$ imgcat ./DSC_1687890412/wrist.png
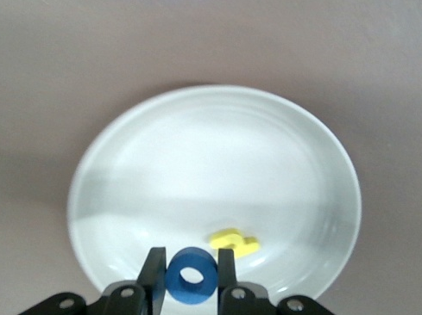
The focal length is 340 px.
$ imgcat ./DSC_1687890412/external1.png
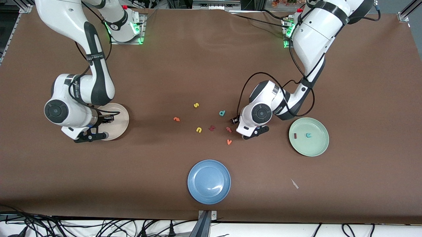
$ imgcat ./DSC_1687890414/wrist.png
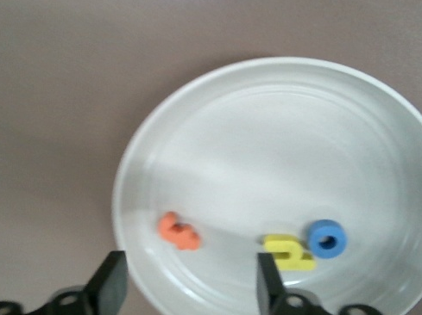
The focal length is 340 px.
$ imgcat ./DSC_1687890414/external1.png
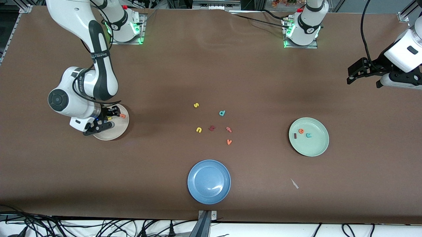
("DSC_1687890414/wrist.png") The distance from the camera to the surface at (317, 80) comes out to 18 centimetres.
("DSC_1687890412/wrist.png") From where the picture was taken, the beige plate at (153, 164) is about 23 centimetres away.
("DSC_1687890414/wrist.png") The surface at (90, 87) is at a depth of 21 centimetres.
